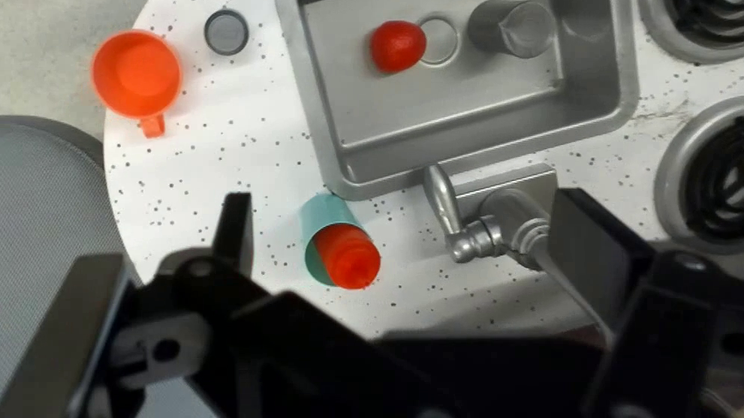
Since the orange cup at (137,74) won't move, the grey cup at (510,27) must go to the left in the image to meet it.
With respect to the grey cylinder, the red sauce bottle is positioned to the right in the frame.
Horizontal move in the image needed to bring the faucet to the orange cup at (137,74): left.
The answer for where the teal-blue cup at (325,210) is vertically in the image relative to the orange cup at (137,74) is down.
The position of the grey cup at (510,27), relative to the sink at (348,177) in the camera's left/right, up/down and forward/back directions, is 11.8 centimetres right, 11.2 centimetres up and 1.7 centimetres back.
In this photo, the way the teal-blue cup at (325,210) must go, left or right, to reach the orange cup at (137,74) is left.
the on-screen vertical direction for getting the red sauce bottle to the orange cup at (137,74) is up
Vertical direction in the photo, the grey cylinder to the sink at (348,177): down.
